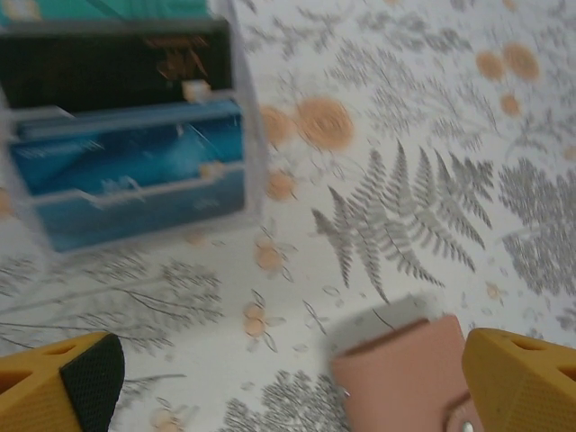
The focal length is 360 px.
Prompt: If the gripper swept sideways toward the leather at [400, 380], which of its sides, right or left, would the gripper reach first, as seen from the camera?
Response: left

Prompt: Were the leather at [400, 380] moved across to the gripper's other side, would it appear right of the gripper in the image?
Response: no

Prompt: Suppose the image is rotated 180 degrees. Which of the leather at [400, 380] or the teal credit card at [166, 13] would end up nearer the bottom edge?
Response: the teal credit card

